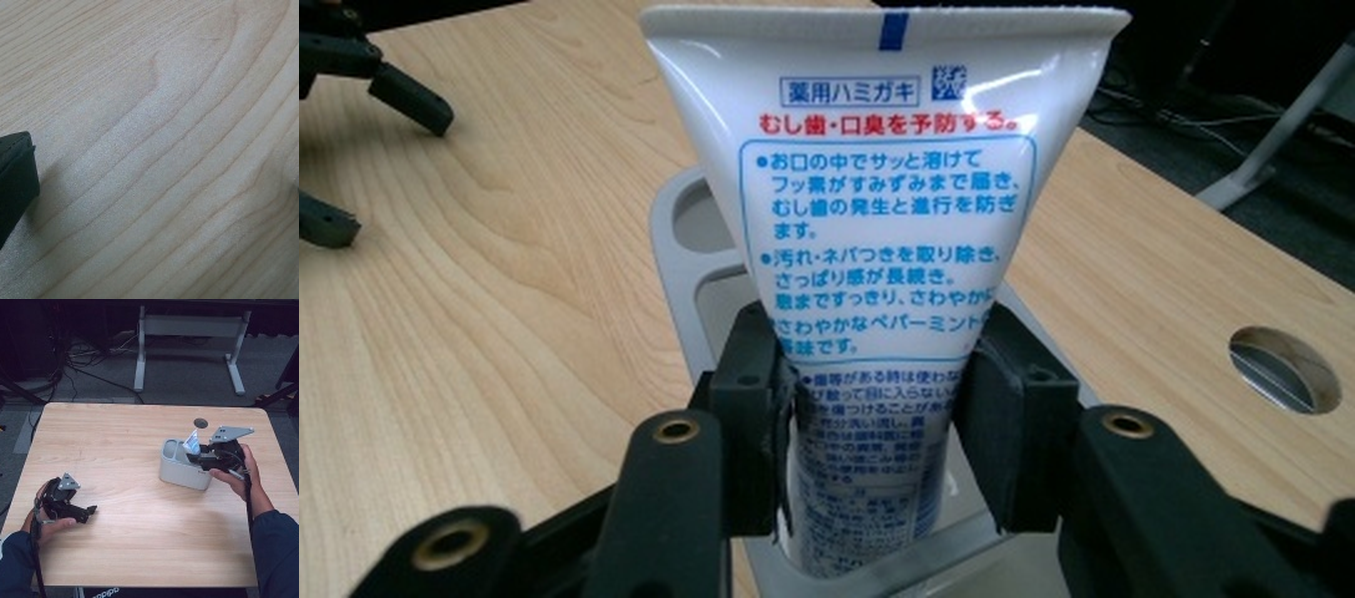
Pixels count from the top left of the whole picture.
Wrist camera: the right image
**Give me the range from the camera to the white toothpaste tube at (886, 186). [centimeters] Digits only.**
7.2

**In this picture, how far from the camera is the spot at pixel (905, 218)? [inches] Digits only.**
2.9

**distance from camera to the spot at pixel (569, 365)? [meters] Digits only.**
0.239

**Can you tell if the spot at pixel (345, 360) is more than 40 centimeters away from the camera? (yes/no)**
No

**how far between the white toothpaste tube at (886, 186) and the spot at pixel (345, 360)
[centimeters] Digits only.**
27.4

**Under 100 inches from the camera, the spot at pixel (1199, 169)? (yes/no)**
Yes

